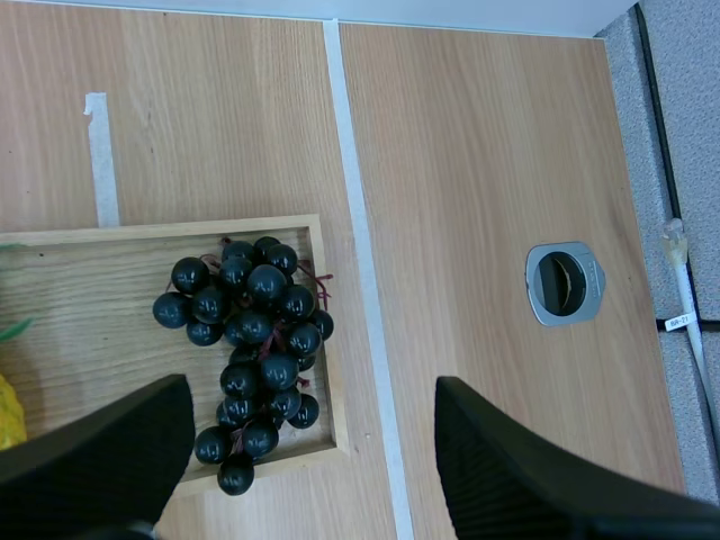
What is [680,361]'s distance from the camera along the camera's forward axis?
380 millimetres

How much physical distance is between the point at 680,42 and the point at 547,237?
0.19 metres

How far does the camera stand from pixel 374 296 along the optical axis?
32.0cm

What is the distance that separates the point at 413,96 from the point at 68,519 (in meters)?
0.34

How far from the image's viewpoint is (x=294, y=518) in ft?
0.95

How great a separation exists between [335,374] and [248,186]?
0.14 metres

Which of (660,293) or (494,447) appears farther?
(660,293)

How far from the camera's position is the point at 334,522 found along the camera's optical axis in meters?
0.30

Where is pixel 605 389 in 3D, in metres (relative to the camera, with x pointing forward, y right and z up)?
(0.374, 0.210, -0.100)

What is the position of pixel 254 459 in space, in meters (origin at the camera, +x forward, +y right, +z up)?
(0.258, -0.064, -0.110)

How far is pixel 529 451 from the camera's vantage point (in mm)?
72

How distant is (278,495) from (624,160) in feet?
1.35

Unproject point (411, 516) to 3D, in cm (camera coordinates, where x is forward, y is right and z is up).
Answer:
(31.3, 3.5, -17.5)

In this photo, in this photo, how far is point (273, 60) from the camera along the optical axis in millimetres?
314

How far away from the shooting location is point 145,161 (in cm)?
28.2

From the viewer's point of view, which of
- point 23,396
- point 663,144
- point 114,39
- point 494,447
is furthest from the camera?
point 663,144

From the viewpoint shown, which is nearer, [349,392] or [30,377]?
[30,377]

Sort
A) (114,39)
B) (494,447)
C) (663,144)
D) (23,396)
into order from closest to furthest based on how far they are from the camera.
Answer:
1. (494,447)
2. (23,396)
3. (114,39)
4. (663,144)

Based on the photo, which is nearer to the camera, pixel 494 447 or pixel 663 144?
pixel 494 447

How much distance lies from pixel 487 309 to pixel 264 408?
190mm

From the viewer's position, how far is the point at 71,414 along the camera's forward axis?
25.1 centimetres

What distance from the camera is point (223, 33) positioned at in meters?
0.30

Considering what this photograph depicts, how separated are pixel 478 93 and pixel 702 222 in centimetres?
21.0
